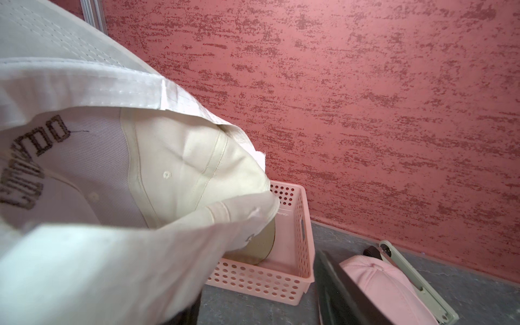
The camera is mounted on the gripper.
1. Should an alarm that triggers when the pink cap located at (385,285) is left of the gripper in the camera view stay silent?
yes
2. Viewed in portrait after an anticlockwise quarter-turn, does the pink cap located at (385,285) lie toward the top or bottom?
top
